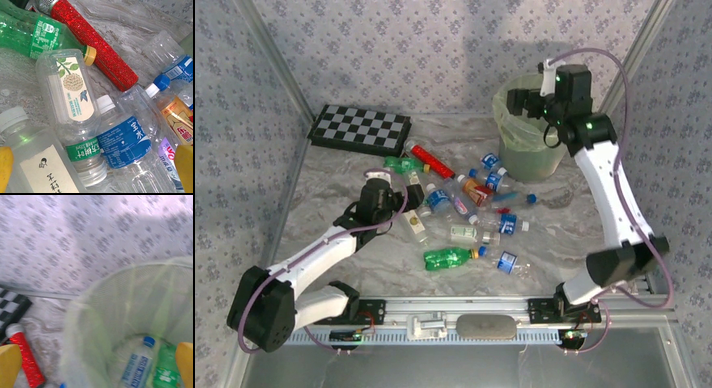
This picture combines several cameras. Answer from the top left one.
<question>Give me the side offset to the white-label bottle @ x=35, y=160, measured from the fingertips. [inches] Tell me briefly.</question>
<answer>From here, 2.0 inches to the left.</answer>
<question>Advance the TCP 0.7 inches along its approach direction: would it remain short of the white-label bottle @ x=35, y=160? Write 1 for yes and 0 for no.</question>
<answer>1</answer>
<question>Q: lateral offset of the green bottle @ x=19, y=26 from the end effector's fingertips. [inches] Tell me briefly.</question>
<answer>From here, 3.5 inches to the left.</answer>
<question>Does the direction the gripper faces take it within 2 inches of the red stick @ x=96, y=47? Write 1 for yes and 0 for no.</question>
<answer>1</answer>
